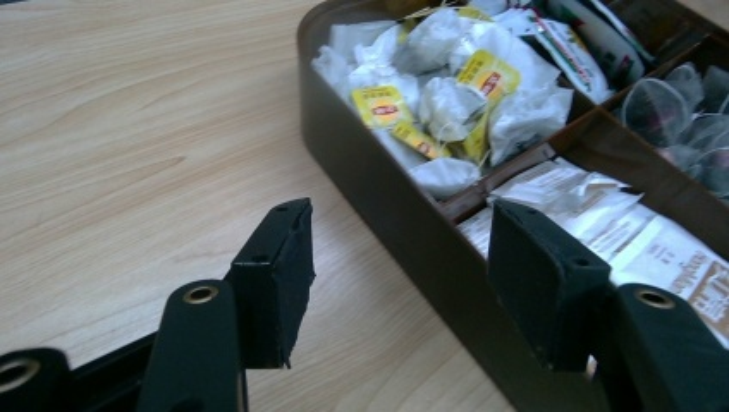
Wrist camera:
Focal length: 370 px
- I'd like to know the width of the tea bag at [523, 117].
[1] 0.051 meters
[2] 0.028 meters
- [2] 0.028 meters
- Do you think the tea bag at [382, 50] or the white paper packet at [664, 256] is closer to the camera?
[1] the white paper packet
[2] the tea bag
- [1] the white paper packet
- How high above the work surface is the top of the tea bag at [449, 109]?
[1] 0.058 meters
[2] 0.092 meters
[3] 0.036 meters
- [1] 0.058 meters
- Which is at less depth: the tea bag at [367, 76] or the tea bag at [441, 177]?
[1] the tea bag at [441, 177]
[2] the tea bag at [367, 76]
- [1] the tea bag at [441, 177]
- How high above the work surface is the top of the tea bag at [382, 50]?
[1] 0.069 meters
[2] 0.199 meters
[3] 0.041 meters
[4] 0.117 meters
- [3] 0.041 meters
